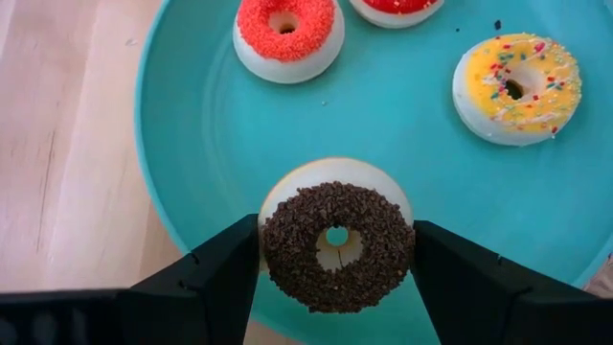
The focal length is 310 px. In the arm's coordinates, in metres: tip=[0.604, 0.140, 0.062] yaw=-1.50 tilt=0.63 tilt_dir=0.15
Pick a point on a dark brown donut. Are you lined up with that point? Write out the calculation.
Dark brown donut: at (329, 205)
Where the gripper would land if lowered vertically: (337, 229)
Gap right in the image ≈ -0.003 m
Gap up in the image ≈ 0.004 m
Image right, in the arm's axes = (cos(yaw), sin(yaw)) = (cos(-1.50), sin(-1.50)) = (0.071, -0.997)
Image up, in the arm's axes = (-sin(yaw), cos(yaw)) = (0.997, 0.071)
Move = gap right · image right + gap up · image up = -0.003 · (0.071, -0.997) + 0.004 · (0.997, 0.071) = (0.004, 0.003) m
Target = tip + move = (0.604, 0.140) + (0.004, 0.003) = (0.608, 0.143) m
Distance to move = √(0.004² + 0.003²) = 0.005 m
Lined up (within 0.02 m)? 0.005 < 0.02, so yes
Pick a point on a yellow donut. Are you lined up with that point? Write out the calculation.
Yellow donut: at (522, 61)
Where the gripper would land if lowered vertically: (337, 229)
Gap right in the image ≈ 0.077 m
Gap up in the image ≈ 0.068 m
Image right, in the arm's axes = (cos(yaw), sin(yaw)) = (cos(-1.50), sin(-1.50)) = (0.071, -0.997)
Image up, in the arm's axes = (-sin(yaw), cos(yaw)) = (0.997, 0.071)
Move = gap right · image right + gap up · image up = 0.077 · (0.071, -0.997) + 0.068 · (0.997, 0.071) = (0.073, -0.072) m
Target = tip + move = (0.604, 0.140) + (0.073, -0.072) = (0.677, 0.068) m
Distance to move = √(0.073² + (-0.072)²) = 0.103 m
Lined up (within 0.02 m)? 0.103 ≥ 0.02, so no
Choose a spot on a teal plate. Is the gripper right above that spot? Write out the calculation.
Teal plate: at (231, 127)
Where the gripper would land if lowered vertically: (337, 229)
Gap right in the image ≈ -0.047 m
Gap up in the image ≈ 0.048 m
Image right, in the arm's axes = (cos(yaw), sin(yaw)) = (cos(-1.50), sin(-1.50)) = (0.071, -0.997)
Image up, in the arm's axes = (-sin(yaw), cos(yaw)) = (0.997, 0.071)
Move = gap right · image right + gap up · image up = -0.047 · (0.071, -0.997) + 0.048 · (0.997, 0.071) = (0.045, 0.050) m
Target = tip + move = (0.604, 0.140) + (0.045, 0.050) = (0.649, 0.190) m
Distance to move = √(0.045² + 0.050²) = 0.067 m
Lined up (within 0.02 m)? 0.067 ≥ 0.02, so no
